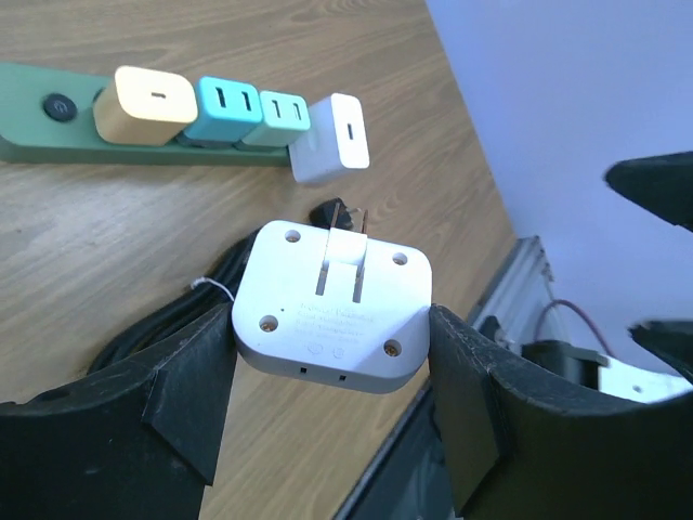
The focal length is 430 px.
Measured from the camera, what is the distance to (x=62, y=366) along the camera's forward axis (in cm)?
24.5

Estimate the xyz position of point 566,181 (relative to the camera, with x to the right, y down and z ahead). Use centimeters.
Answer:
(33.8, -13.1, 65.4)

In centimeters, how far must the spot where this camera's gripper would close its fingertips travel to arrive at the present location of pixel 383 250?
2.9

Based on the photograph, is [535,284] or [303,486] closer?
[303,486]

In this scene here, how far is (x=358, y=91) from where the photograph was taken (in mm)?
467

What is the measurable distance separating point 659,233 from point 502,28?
0.375m

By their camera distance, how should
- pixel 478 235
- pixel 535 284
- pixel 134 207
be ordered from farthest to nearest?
pixel 535 284 → pixel 478 235 → pixel 134 207

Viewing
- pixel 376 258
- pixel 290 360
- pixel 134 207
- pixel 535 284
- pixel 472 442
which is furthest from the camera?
pixel 535 284

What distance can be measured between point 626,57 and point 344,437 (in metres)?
0.572

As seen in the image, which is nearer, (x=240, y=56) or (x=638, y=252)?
(x=240, y=56)

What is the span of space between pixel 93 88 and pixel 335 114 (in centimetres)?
15.1

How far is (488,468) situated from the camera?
8.1 cm

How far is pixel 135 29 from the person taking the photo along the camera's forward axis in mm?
300

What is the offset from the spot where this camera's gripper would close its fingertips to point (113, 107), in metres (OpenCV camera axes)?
(-0.117, -0.098, 0.069)

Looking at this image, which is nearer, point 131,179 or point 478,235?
point 131,179

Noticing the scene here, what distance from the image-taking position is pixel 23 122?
22.2 centimetres

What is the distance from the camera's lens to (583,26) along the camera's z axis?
0.541 meters

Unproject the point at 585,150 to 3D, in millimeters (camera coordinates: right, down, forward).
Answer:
(346, -170, 616)

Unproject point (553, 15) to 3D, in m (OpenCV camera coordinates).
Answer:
(0.269, -0.330, 0.553)

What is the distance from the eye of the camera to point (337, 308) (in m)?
0.138

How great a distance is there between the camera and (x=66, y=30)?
0.883 ft

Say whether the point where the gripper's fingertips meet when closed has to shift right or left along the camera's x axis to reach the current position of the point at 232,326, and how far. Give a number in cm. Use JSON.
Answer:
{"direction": "left", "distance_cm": 3.1}

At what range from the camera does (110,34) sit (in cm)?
28.8

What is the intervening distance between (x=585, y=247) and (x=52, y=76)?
0.724 metres

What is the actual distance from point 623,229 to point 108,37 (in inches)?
27.25

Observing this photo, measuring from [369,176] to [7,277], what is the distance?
0.328 m

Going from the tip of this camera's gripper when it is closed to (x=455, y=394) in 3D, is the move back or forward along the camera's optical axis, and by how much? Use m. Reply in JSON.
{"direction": "back", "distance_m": 0.044}
